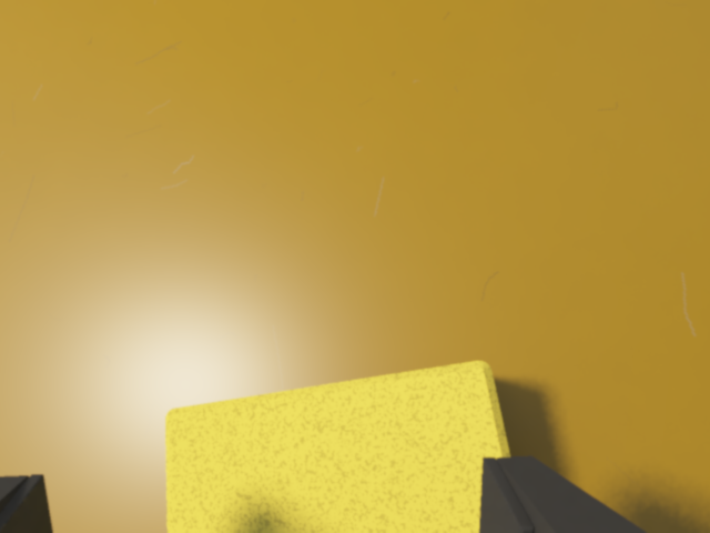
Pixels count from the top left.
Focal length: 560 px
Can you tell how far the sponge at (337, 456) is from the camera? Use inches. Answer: roughly 5.5 in
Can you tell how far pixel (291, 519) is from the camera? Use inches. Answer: roughly 5.4 in
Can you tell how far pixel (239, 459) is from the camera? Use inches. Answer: roughly 5.6 in
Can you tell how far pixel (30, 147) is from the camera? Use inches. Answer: roughly 9.0 in
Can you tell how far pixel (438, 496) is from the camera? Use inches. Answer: roughly 5.2 in
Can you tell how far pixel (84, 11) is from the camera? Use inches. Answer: roughly 9.8 in
